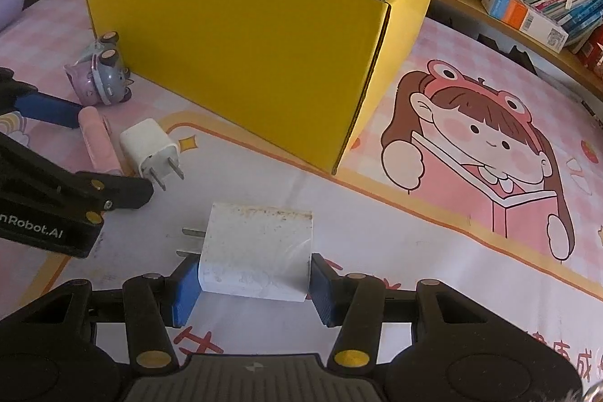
Would you say the white rectangular charger block @ (x=257, y=250) is wider than 2cm? Format: JSON
Answer:
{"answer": true}
how far the cardboard box @ (x=294, y=56) from the white charger plug @ (x=151, y=152)
I need it in cm. A rough figure will do. Format: JSON
Answer:
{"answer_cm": 9}
